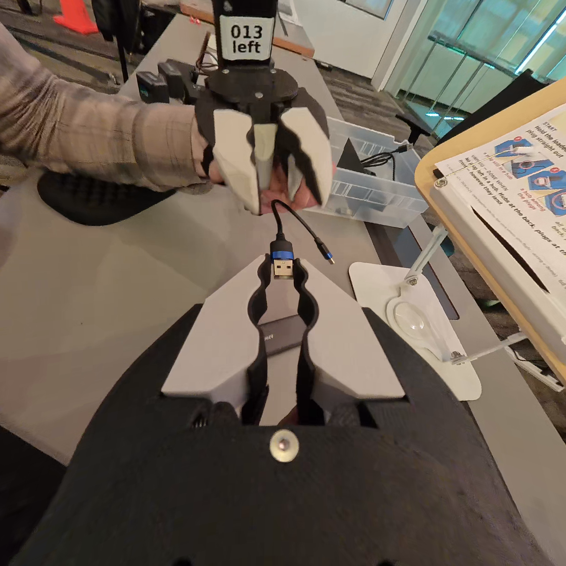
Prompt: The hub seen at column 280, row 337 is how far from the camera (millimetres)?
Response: 305mm

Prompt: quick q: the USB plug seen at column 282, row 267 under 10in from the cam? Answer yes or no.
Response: yes

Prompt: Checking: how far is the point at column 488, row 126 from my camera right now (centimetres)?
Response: 29.0cm

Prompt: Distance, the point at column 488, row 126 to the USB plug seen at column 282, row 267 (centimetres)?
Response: 34.2cm

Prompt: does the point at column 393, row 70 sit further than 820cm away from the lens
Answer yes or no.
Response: no

